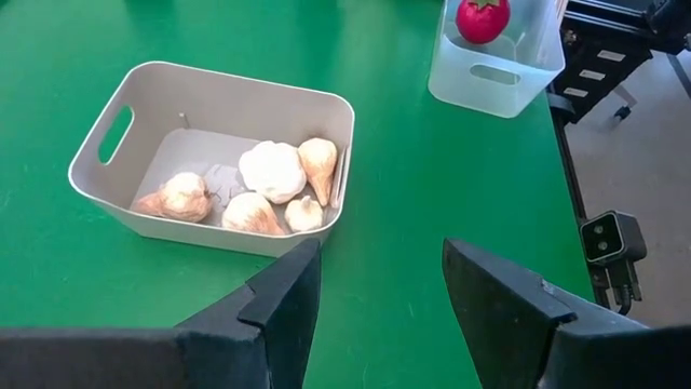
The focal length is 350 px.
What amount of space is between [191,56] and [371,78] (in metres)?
0.23

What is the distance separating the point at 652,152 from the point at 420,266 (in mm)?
1977

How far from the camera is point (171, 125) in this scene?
354 millimetres

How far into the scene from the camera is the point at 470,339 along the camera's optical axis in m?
0.09

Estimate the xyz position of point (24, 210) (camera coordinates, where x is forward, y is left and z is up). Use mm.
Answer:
(303, 284, -11)

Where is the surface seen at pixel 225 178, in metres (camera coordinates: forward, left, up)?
(0.346, 0.122, 0.019)

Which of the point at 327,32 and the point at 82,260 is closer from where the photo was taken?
the point at 82,260

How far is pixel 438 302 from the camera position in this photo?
0.32 m

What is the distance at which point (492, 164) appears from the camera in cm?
41.2

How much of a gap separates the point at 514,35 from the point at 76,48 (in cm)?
59.0

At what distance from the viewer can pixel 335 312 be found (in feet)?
0.99

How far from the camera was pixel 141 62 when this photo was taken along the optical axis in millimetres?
408

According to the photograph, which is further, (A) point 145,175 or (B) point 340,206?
(A) point 145,175

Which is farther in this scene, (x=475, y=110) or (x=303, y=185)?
(x=475, y=110)

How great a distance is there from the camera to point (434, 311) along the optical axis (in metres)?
0.31

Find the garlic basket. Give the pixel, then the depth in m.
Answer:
(216,162), 0.354 m

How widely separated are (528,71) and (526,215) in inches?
6.29

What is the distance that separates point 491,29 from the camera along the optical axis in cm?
47.2
